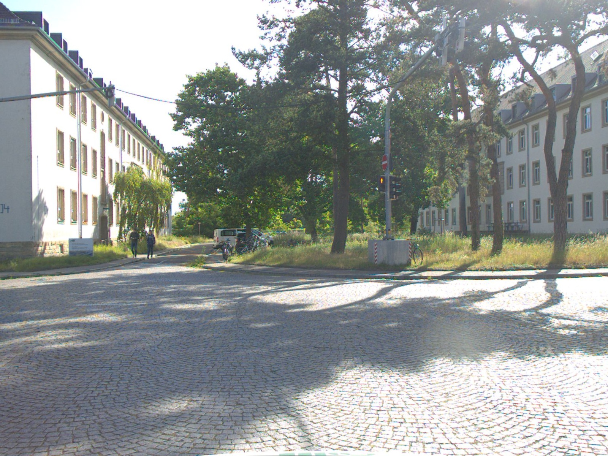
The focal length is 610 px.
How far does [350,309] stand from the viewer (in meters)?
11.9

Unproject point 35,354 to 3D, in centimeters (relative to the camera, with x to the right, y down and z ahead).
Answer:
(-344, 154, 781)

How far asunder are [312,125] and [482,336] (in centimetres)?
1865

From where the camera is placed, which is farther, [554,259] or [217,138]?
[217,138]

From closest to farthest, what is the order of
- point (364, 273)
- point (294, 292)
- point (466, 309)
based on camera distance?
point (466, 309) < point (294, 292) < point (364, 273)

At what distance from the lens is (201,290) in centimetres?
1589

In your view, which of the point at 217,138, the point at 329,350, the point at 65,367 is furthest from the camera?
the point at 217,138

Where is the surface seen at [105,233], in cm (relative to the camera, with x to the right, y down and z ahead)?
(-1670, 46, 5128)

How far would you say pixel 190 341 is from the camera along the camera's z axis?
8.76m

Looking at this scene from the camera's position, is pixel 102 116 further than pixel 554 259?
Yes

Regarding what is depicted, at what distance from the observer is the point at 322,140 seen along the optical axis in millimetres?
29648

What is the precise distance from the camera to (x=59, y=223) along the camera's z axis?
125 feet

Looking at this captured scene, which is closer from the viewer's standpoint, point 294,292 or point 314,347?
point 314,347

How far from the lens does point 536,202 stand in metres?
60.7

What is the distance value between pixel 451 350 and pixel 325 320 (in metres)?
3.12

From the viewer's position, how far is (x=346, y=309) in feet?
39.4

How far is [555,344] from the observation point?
333 inches

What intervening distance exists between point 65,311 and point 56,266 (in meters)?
19.6

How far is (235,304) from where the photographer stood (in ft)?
42.7

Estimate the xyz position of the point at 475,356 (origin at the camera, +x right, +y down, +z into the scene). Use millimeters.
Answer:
(2121, 1516, 7618)

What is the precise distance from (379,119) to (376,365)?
2044 centimetres

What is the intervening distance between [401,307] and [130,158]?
180ft

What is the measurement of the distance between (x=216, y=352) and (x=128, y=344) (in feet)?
5.03
